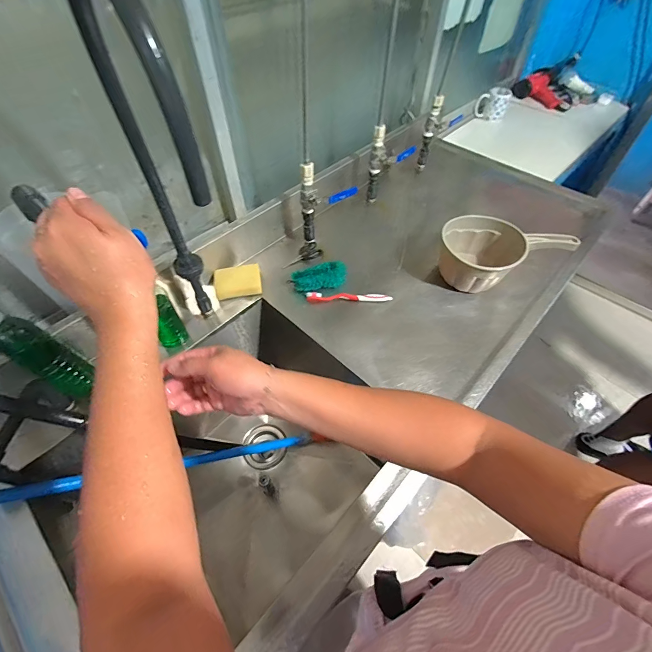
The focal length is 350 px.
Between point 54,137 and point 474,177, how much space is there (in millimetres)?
1120

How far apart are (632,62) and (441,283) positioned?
1435 mm

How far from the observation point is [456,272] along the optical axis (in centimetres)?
75.6

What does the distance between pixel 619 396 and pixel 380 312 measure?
154.0 centimetres

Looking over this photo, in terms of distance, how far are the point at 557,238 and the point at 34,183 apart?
1000mm

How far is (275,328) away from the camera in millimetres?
836

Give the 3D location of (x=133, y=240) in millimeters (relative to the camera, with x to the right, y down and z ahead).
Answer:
(-159, -70, 285)

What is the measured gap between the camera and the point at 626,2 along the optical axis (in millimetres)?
1268

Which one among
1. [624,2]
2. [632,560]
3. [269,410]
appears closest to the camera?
[632,560]

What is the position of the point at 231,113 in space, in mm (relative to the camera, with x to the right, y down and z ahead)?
(-195, -438, 711)

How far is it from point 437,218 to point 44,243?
3.632ft

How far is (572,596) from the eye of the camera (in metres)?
0.221

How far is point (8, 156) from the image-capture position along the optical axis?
542 millimetres

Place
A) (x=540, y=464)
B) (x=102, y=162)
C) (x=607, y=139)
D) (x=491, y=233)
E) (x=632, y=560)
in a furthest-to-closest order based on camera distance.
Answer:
(x=607, y=139), (x=491, y=233), (x=102, y=162), (x=540, y=464), (x=632, y=560)

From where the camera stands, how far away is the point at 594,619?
0.203 m

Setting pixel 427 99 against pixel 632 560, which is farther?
pixel 427 99

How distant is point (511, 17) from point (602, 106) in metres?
0.566

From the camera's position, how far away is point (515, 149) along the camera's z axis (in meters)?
1.361

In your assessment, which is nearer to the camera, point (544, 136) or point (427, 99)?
point (427, 99)

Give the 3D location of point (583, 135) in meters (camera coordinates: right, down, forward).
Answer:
(1.038, -0.767, 1.392)

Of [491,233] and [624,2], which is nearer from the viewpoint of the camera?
[491,233]

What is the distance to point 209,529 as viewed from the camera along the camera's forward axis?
78.4 cm

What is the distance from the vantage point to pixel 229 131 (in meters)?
0.722
